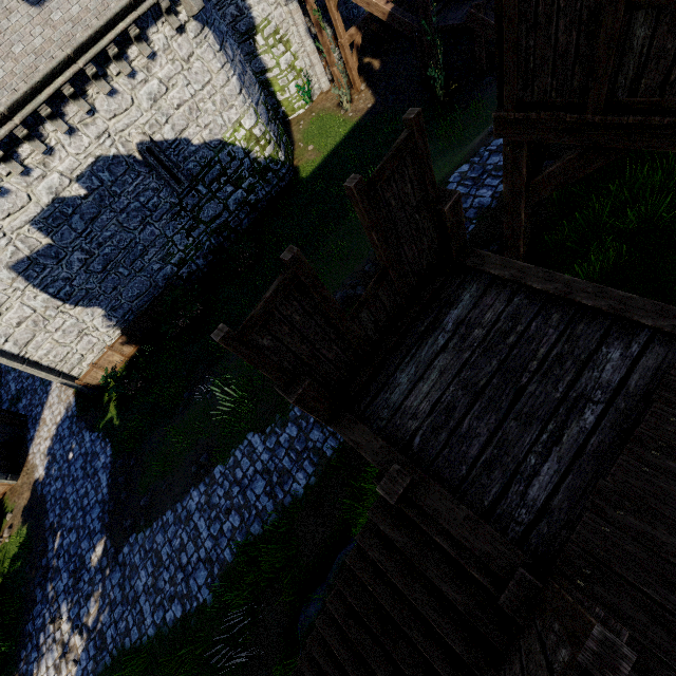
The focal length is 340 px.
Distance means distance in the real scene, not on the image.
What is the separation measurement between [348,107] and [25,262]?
1689 cm

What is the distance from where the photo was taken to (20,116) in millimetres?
10438

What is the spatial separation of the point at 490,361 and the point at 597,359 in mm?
1074

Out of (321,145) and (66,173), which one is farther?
(321,145)

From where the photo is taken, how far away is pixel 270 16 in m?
17.8

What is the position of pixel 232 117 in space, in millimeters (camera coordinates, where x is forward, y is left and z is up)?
(14922, 4640, 9723)

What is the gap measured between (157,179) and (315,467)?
1324 cm

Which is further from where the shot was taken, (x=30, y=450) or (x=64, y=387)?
(x=64, y=387)

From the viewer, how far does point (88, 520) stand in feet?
40.4

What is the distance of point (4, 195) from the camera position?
11.2m

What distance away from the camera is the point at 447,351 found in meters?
4.48

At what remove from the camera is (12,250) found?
1192 centimetres

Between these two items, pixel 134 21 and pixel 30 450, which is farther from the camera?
pixel 30 450

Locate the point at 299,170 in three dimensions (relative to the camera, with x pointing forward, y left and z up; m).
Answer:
(18.12, 2.07, 8.98)

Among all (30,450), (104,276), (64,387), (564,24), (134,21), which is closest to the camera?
(564,24)

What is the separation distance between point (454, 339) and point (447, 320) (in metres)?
0.32

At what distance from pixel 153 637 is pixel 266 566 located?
4.69 metres

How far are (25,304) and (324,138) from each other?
15873 millimetres

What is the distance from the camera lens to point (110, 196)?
13164 mm

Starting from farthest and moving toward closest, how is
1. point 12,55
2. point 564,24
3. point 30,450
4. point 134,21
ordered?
1. point 30,450
2. point 134,21
3. point 12,55
4. point 564,24

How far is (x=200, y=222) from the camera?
15.9 metres

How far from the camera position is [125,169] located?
43.0 ft

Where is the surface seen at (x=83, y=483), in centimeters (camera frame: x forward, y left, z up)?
(1333, 1002, -573)
